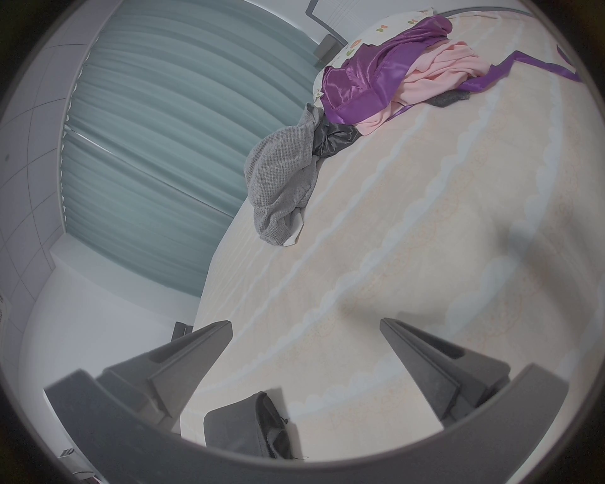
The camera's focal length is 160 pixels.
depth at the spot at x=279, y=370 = 16.0 centimeters
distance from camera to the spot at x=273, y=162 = 27.5 centimeters
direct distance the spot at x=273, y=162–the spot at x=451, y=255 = 28.6 centimeters
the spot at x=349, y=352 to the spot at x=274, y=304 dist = 13.9 centimeters
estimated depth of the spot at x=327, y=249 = 18.8 centimeters
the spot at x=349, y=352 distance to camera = 11.1 centimeters
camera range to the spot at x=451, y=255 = 8.3 centimeters
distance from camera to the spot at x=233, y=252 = 63.4 centimeters
